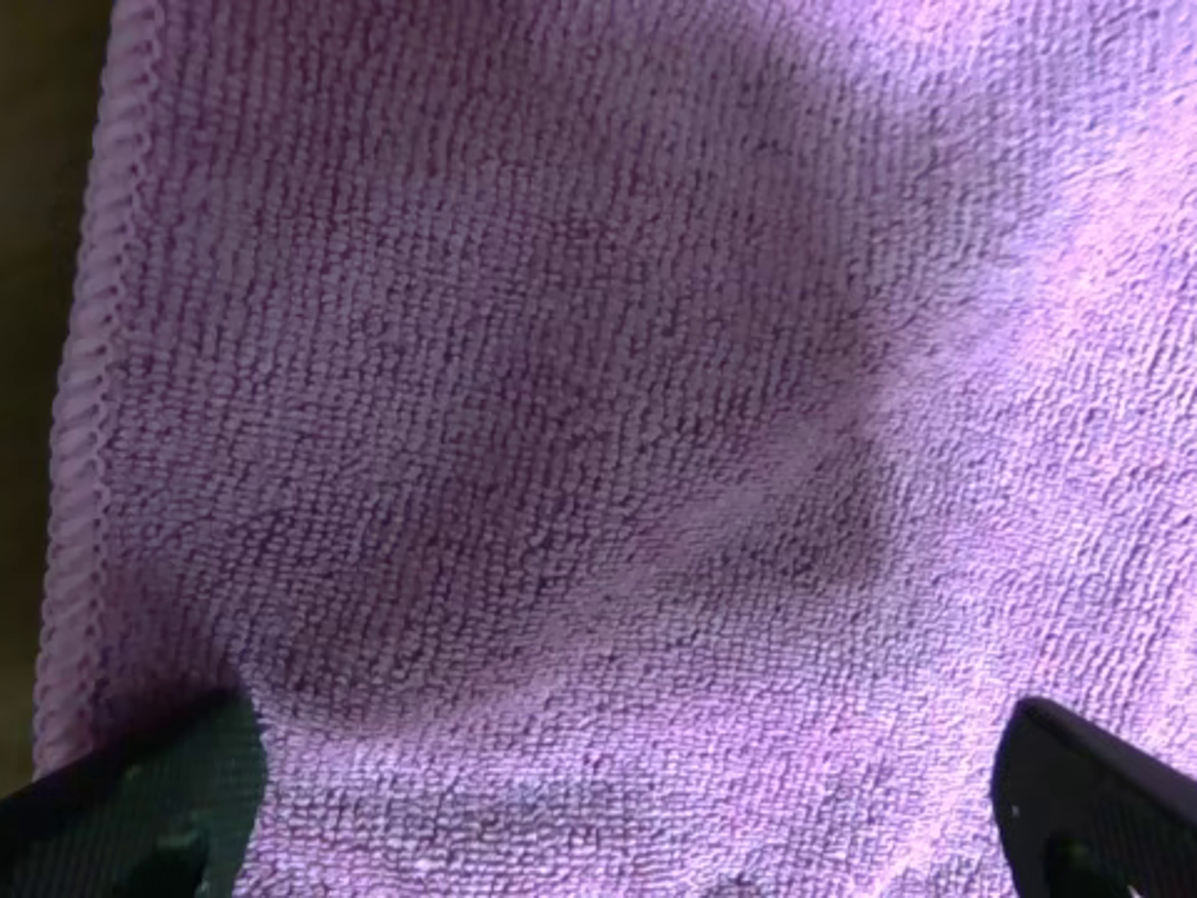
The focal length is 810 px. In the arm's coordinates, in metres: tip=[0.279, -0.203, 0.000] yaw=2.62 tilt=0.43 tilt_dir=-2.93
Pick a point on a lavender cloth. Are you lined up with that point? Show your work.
Lavender cloth: at (736, 382)
Going straight down, the gripper lands at: (569, 673)
Gap right in the image ~ 0.023 m
Gap up in the image ~ 0.040 m
Image right, in the arm's axes = (cos(yaw), sin(yaw)) = (cos(2.62), sin(2.62)) = (-0.867, 0.498)
Image up, in the arm's axes = (-sin(yaw), cos(yaw)) = (-0.498, -0.867)
Move = gap right * image right + gap up * image up = 0.023 * (-0.867, 0.498) + 0.040 * (-0.498, -0.867) = (-0.040, -0.023) m
Goal = tip + move = (0.279, -0.203) + (-0.040, -0.023) = (0.239, -0.226) m
Distance to move = sqrt((-0.040)**2 + (-0.023)**2) = 0.046 m
Lined up (within 0.02 m)? 0.046 >= 0.02, so no
